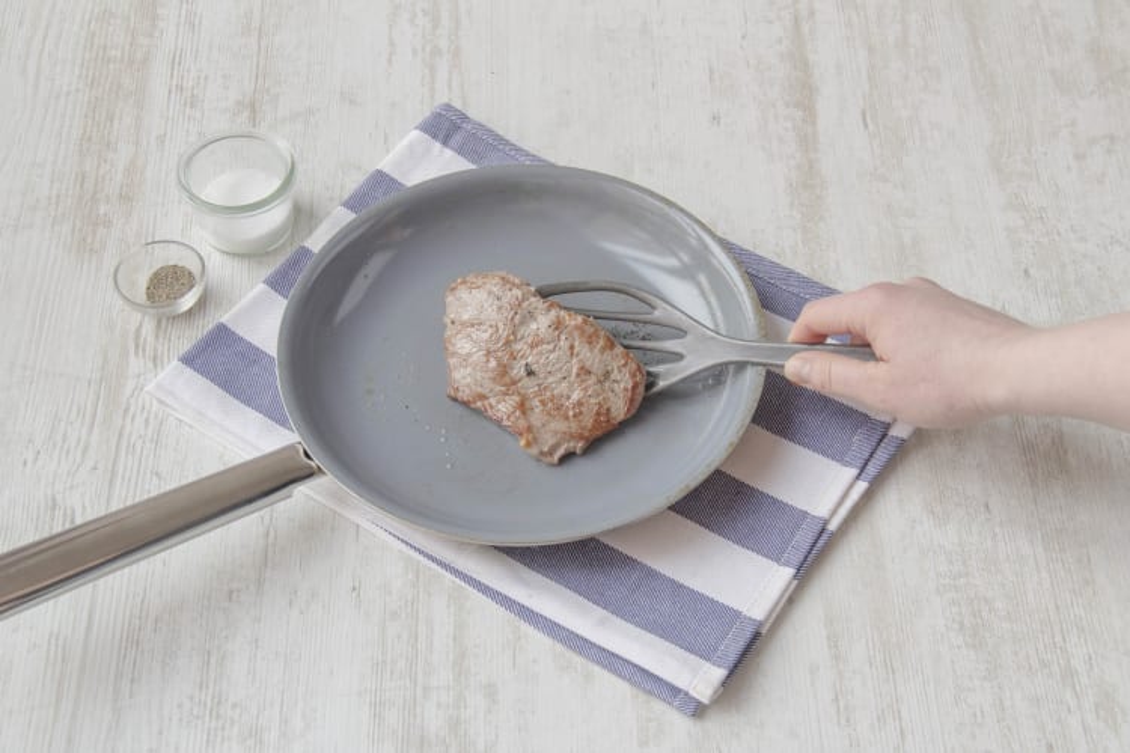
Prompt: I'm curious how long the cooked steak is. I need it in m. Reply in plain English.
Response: Around 0.116 meters long.

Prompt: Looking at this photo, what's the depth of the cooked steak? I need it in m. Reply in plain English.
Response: Maybe 0.946 meters.

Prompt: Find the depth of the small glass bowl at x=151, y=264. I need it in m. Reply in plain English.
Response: The depth is 1.034 meters.

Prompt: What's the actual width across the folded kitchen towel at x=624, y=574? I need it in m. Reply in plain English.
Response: The folded kitchen towel at x=624, y=574: about 0.233 meters.

